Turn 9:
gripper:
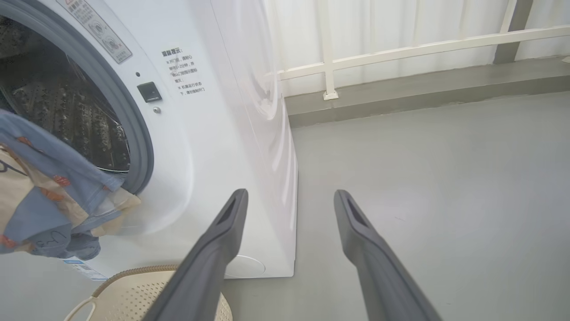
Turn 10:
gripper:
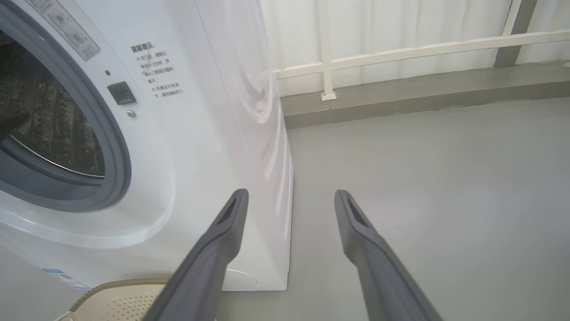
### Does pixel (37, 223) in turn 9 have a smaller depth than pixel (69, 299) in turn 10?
yep

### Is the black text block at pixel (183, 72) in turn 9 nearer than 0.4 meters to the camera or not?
yep

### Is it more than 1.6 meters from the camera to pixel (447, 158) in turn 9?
nope

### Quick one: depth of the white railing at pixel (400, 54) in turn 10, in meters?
about 0.981 meters

